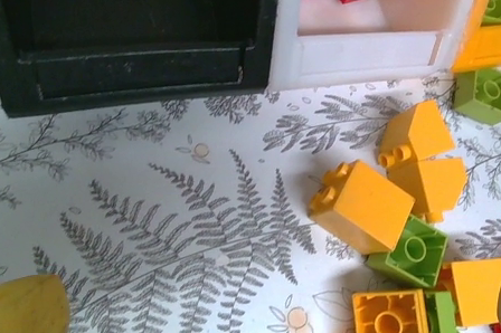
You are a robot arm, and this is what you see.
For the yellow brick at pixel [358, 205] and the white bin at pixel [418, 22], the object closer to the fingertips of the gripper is the yellow brick.
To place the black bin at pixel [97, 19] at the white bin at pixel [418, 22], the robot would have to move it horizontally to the right in the image.
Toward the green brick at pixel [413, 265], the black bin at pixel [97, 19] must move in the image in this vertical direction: down.
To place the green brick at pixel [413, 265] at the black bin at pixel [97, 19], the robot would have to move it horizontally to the left in the image.
